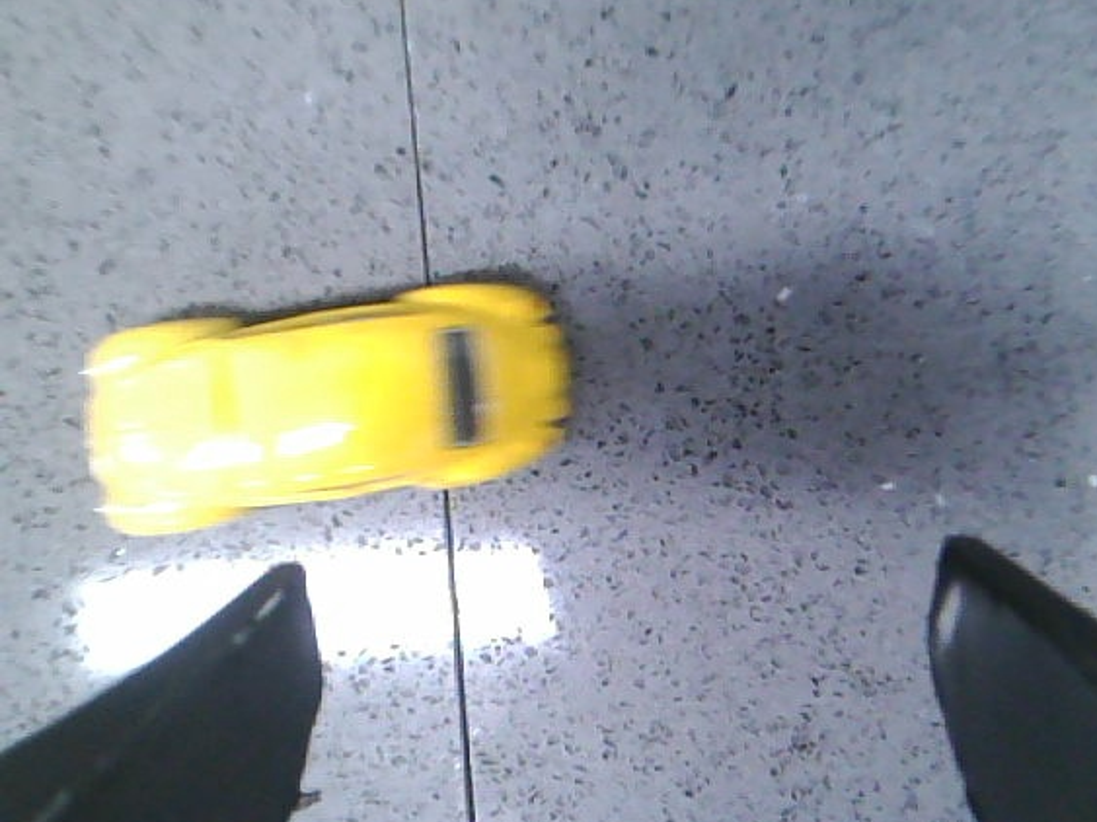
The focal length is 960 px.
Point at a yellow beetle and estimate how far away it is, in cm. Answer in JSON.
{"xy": [431, 388], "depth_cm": 21.8}
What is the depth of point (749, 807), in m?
0.244
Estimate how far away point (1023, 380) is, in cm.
24.6
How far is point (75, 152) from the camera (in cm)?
23.6
